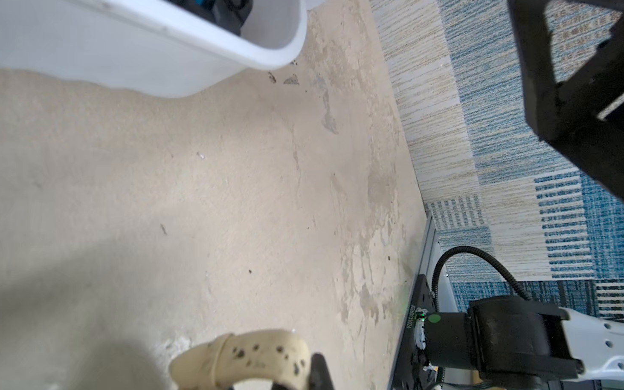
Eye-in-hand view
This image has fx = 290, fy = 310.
The distance from the camera to the cream watch at column 216, row 368 comes out to 3.4 in.
Between the point at column 45, row 48 and the point at column 341, row 124, the one more in the foreground is the point at column 45, row 48.
The point at column 319, row 388 appears at a camera distance of 3.0 in.
Of the point at column 200, row 265 and the point at column 62, row 328, the one with the larger depth is the point at column 200, row 265.
The real-world distance between the point at column 200, row 265 and the cream watch at column 216, row 368 is approximately 2.2 in.
